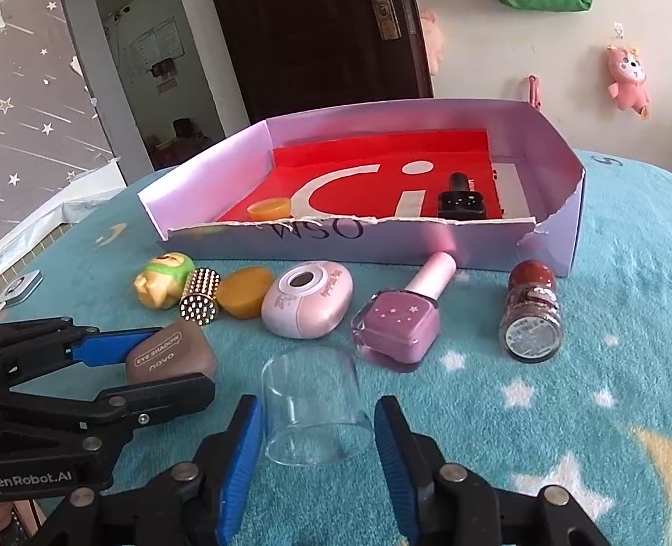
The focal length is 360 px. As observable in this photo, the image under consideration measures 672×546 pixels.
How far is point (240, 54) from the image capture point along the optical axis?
3.982 ft

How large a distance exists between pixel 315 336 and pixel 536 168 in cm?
26.4

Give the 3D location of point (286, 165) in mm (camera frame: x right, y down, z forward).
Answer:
(-60, -135, 426)

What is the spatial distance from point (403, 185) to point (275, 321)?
202mm

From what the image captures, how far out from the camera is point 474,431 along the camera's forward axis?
0.12 meters

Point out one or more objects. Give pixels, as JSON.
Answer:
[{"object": "clear plastic cup", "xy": [316, 412]}]

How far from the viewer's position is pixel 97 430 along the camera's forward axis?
9.9 cm

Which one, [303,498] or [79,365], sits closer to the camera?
[303,498]

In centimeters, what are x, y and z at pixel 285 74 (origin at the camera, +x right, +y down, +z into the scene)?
(-17.1, -73.2, 114.7)

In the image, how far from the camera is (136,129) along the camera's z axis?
6.744ft

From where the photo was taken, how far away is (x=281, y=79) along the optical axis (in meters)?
1.18

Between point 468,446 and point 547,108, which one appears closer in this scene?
point 468,446

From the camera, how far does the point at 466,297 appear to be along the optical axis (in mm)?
186

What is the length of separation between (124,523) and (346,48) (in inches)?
45.69

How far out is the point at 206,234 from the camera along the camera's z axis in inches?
9.59

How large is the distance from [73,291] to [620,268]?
1.591ft

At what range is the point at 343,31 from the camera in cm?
89.8

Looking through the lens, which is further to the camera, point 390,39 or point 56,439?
point 390,39
